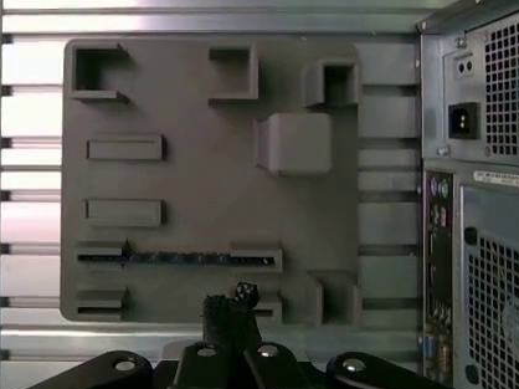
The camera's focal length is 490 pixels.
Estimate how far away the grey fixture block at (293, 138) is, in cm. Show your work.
Real size: about 2.8 cm
Endpoints: (293, 113), (293, 175)
Size in pixels = 175 - 113 = 62 px
Distance from the camera = focal length * real size / size in pixels = 490 * 2.8 / 62 = 22.1 cm
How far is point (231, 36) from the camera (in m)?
0.372
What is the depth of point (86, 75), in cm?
34.9
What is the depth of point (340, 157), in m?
0.361
